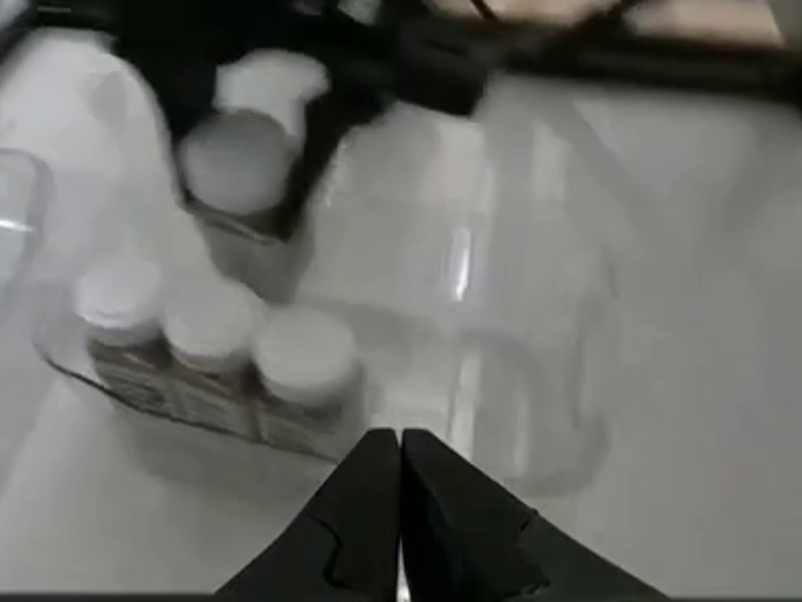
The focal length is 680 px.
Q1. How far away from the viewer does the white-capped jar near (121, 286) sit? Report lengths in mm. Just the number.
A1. 317

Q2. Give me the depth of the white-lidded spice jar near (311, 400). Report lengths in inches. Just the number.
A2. 11

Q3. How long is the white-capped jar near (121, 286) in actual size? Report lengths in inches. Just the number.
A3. 3

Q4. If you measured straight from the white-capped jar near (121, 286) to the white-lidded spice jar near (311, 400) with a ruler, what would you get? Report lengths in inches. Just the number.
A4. 4

